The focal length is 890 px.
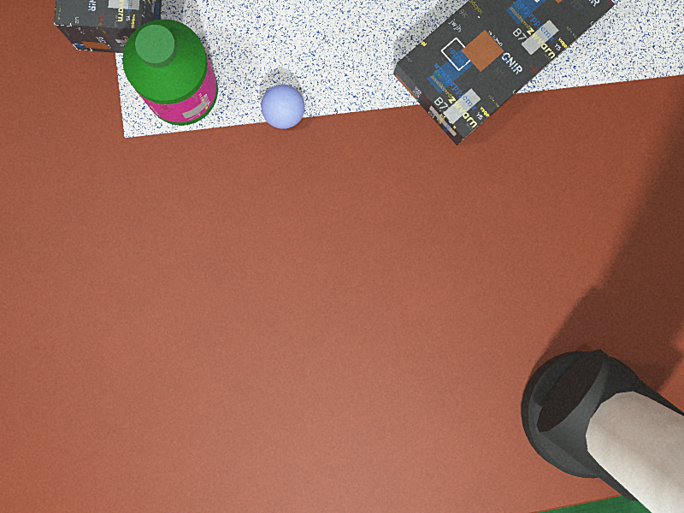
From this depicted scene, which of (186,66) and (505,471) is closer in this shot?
(186,66)

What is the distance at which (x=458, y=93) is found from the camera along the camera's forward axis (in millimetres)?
790

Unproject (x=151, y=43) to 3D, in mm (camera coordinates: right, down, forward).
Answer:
(-146, -163, 679)

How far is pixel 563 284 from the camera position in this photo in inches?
32.47

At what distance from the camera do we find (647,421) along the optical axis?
1.956ft

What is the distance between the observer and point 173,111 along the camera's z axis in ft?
2.492

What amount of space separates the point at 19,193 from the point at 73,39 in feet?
0.487

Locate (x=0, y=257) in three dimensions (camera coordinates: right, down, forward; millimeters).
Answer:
(-311, 1, 807)

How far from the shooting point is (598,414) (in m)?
0.674

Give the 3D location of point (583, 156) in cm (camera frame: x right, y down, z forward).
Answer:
(22.7, -9.4, 83.3)

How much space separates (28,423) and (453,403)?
38.6cm

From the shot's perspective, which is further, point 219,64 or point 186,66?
point 219,64

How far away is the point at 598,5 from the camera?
800 mm

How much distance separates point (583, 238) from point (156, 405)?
16.67 inches

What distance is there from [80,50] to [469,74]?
0.357 metres

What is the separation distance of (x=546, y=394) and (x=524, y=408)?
0.091ft

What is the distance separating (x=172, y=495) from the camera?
2.625 feet

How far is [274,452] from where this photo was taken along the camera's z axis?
2.644 ft

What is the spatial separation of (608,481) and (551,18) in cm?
40.5

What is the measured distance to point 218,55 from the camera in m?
0.823
